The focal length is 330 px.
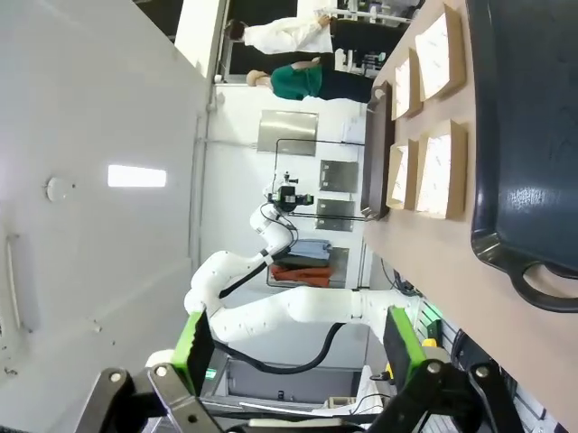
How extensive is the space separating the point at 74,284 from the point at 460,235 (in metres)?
2.346

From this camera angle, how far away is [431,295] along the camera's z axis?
506mm

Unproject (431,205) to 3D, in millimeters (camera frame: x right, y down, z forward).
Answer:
(221, -30, 493)

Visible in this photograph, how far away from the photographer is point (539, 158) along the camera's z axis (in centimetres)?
24.5

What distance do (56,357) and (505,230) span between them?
2.404 meters

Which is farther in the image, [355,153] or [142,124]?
[355,153]

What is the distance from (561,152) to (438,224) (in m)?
0.300

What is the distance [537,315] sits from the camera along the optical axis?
9.31 inches

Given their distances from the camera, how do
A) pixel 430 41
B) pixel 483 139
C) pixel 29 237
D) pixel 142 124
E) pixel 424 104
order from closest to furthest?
pixel 483 139 → pixel 430 41 → pixel 424 104 → pixel 29 237 → pixel 142 124

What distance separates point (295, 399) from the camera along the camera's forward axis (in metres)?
4.188

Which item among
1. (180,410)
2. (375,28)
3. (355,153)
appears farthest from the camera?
(355,153)

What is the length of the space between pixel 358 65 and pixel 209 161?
8.071 feet

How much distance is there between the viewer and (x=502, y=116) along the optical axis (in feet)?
1.009

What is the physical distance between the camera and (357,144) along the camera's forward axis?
4.342 metres

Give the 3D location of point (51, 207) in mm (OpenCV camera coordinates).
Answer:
(-1518, -106, 1670)

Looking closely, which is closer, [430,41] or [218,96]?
[430,41]

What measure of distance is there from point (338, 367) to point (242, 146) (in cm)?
334.7

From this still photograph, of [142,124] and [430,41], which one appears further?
[142,124]

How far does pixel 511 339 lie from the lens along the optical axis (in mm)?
272

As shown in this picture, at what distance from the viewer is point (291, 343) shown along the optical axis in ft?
13.869

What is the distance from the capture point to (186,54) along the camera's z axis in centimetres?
398.7

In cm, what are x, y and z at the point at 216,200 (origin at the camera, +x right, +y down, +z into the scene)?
(-107.1, -32.4, 447.3)

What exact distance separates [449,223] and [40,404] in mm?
2339
